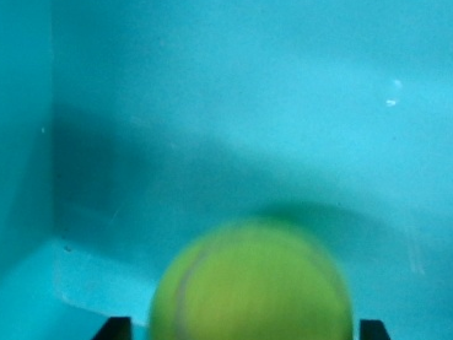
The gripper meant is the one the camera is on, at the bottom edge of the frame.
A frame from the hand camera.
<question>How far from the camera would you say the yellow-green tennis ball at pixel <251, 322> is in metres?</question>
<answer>0.133</answer>
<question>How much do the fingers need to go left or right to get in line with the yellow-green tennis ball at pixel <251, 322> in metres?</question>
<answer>right 0.002</answer>
